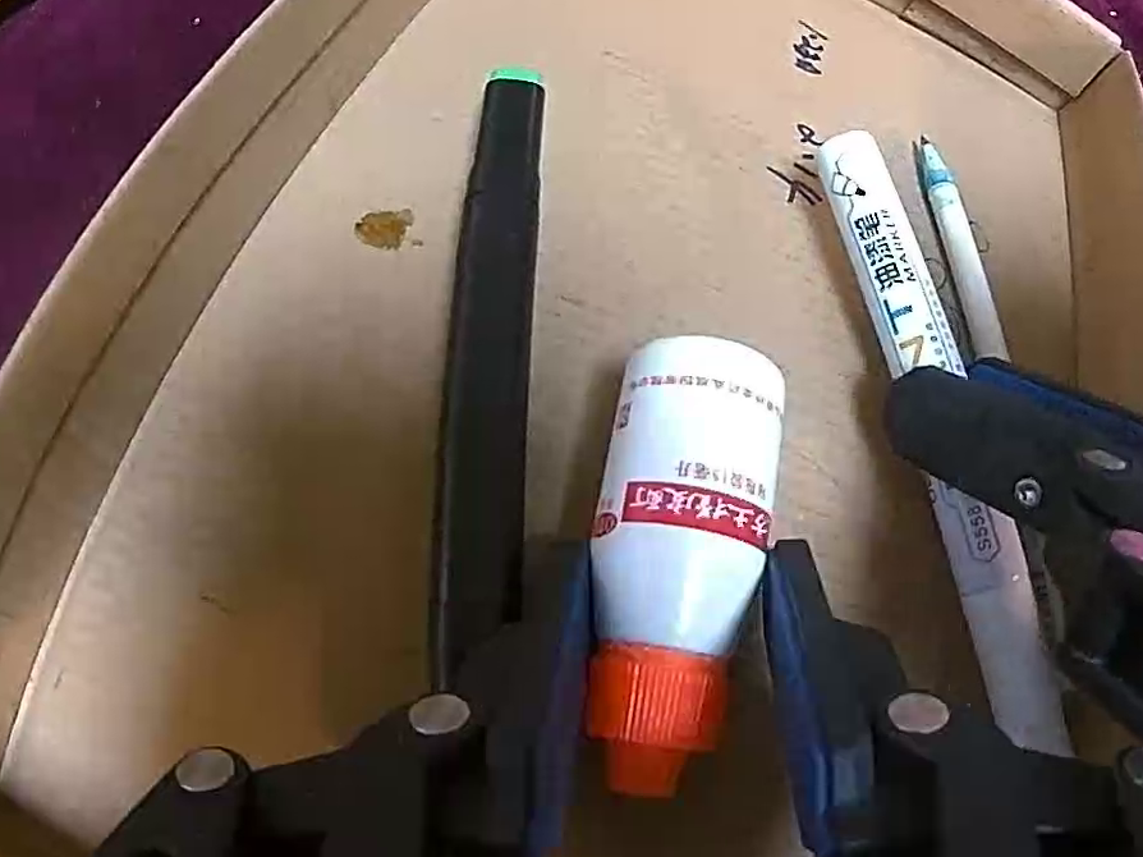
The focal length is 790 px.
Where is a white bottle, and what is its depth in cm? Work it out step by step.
Location: (698, 470)
Endpoints: (590, 550), (759, 584)
Apparent span = sqrt((759 - 590)^2 + (584 - 550)^2) = 172 px
Actual span ≈ 2.5 cm
Depth = focal length * actual span / apparent span = 790 * 2.5 / 172 = 11.5 cm
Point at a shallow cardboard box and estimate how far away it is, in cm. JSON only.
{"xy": [174, 214], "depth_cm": 11.5}
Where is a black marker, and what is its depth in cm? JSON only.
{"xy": [494, 329], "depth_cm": 13.7}
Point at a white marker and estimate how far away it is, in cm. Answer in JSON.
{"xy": [877, 252], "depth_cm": 16.3}
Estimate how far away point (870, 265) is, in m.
0.16
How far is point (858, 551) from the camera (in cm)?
15.0
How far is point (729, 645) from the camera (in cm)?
10.9
